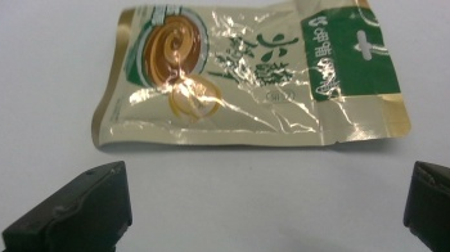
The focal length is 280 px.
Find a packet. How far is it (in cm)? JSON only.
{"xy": [271, 75], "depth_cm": 17.8}
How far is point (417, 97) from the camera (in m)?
0.18
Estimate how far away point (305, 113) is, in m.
0.16
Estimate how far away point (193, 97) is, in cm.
16.4
